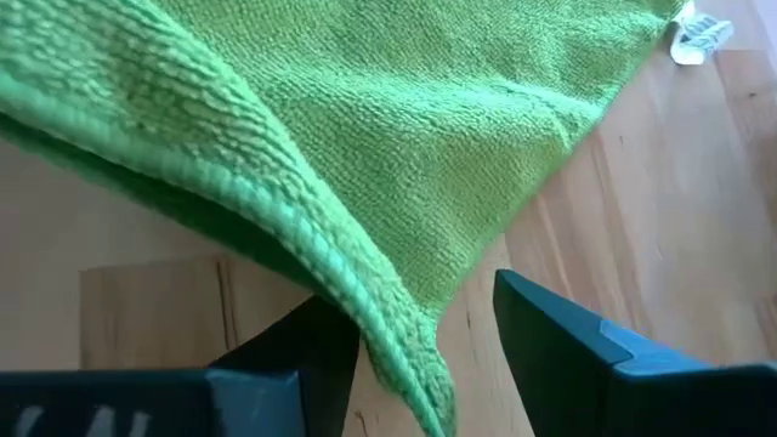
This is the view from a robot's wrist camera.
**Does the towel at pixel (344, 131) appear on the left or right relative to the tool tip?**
left

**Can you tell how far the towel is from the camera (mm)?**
120 mm

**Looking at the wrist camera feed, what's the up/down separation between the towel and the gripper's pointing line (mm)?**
39 mm up

